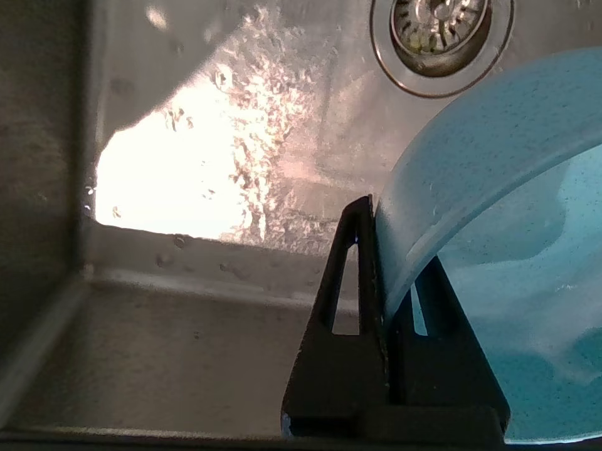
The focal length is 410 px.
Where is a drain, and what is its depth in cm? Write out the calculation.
Pixel: (438, 36)
Opposite edges: (374, 48), (501, 48)
Apparent span = 501 − 374 = 127 px
Real span ≈ 10.1 cm
Distance from the camera = focal length × real span ÷ apparent span = 410 × 10.1 ÷ 127 = 32.6 cm
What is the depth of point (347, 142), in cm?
32.8
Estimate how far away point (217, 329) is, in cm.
32.2
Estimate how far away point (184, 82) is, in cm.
29.5
